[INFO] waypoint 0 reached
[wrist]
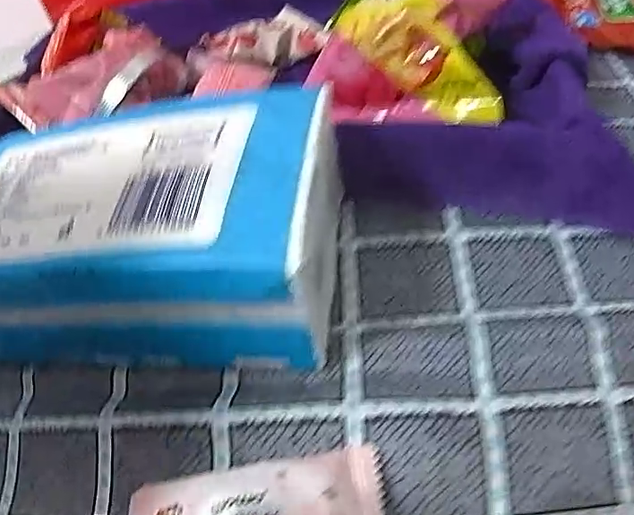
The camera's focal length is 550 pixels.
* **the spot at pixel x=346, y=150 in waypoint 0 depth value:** 218 mm
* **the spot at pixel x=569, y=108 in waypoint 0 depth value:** 212 mm
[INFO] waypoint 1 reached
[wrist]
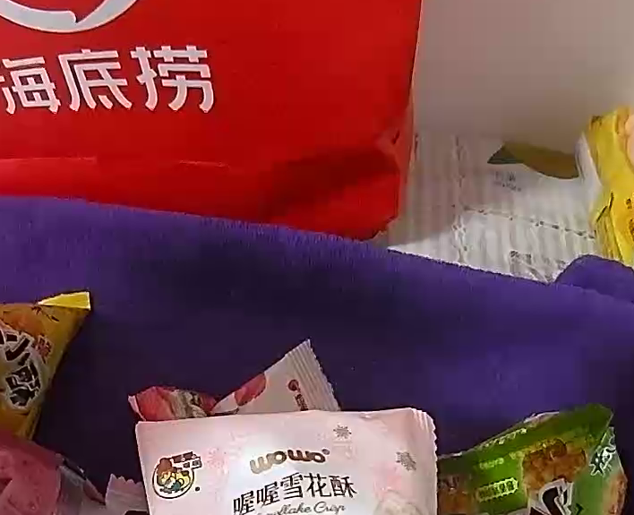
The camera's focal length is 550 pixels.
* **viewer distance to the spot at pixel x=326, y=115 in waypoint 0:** 186 mm
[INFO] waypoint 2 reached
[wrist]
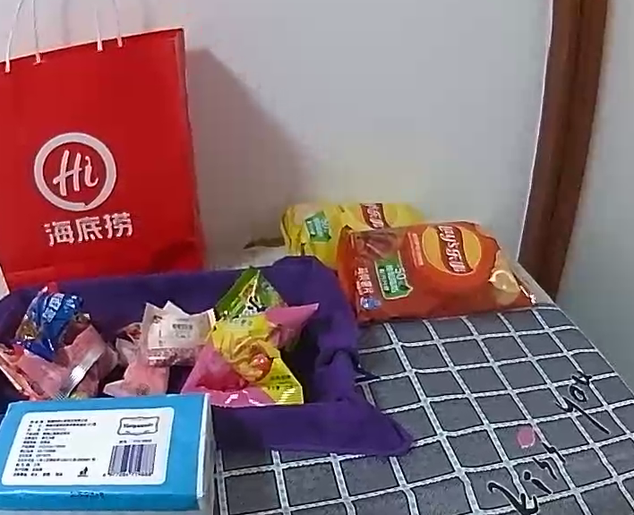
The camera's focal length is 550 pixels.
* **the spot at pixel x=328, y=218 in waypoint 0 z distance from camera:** 189 mm
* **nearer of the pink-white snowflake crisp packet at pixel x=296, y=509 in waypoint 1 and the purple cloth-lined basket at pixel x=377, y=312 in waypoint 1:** the pink-white snowflake crisp packet
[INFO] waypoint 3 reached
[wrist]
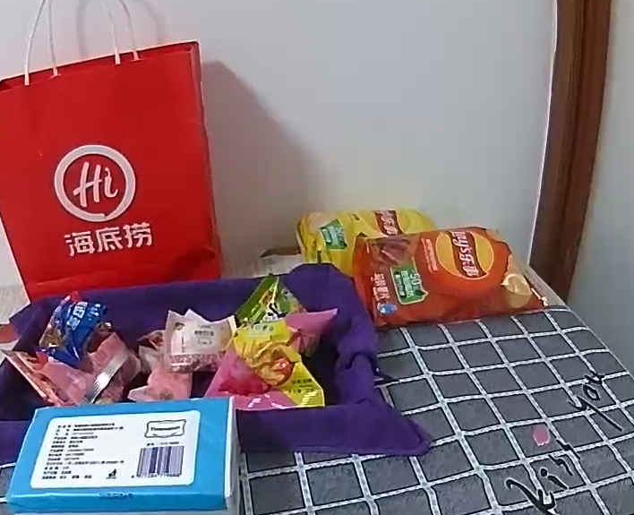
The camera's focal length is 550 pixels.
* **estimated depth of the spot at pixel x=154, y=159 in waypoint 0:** 177 mm
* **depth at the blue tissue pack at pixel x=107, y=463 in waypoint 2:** 308 mm
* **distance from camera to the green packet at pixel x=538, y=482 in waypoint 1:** 125 mm
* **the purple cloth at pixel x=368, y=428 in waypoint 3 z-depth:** 394 mm
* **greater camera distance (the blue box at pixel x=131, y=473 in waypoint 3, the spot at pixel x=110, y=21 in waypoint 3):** the spot at pixel x=110, y=21 in waypoint 3
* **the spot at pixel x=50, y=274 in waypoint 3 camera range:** 563 mm
